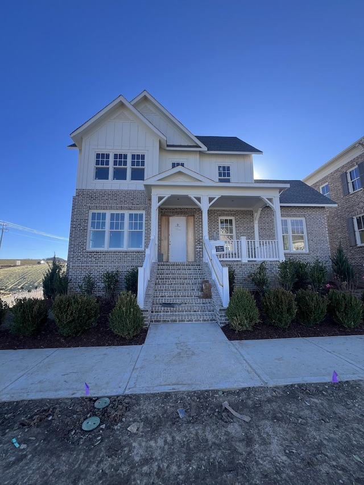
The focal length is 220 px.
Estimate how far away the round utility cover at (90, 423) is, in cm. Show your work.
Edges: (81, 429), (99, 418)
Physical size: about 23.9 cm
Size in the image = sqrt((99 - 81)^2 + (429 - 418)^2) = 21 px
Depth = focal length * physical size / size in the image = 220 * 23.9 / 21 = 250.4 cm
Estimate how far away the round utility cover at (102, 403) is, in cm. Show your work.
Edges: (94, 405), (110, 401)
Physical size: about 21.7 cm
Size in the image = sqrt((110 - 94)^2 + (405 - 401)^2) = 16 px
Depth = focal length * physical size / size in the image = 220 * 21.7 / 16 = 298.4 cm
